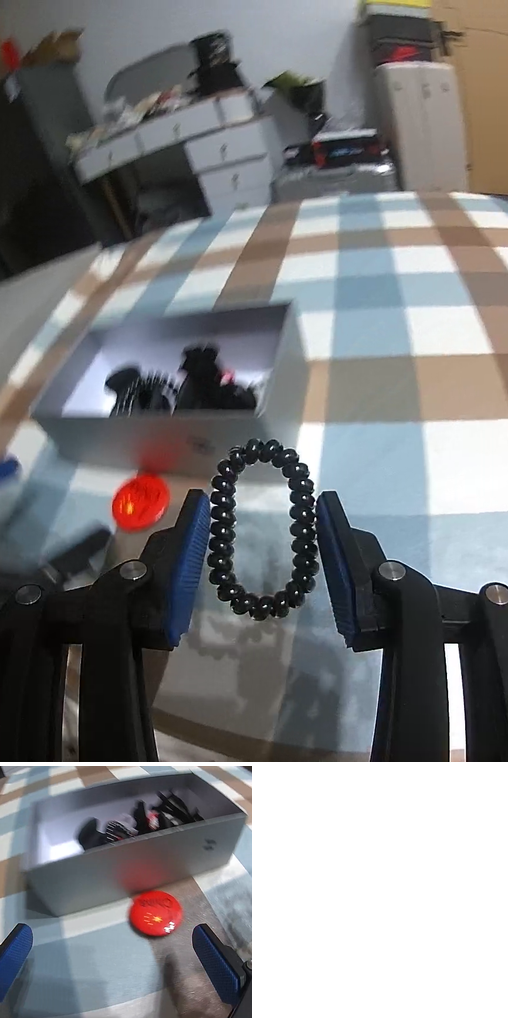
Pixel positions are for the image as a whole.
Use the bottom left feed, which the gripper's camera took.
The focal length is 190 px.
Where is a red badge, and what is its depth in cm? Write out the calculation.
Pixel: (155, 917)
Edge pixels: (128, 913), (183, 913)
Size in pixels = 183 - 128 = 55 px
True size ≈ 4.4 cm
Distance from the camera = focal length · true size / size in pixels = 190 · 4.4 / 55 = 15.2 cm
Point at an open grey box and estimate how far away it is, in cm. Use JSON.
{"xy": [143, 865], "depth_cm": 13.6}
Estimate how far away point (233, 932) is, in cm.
12.9
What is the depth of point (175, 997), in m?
0.107
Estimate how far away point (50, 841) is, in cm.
20.8
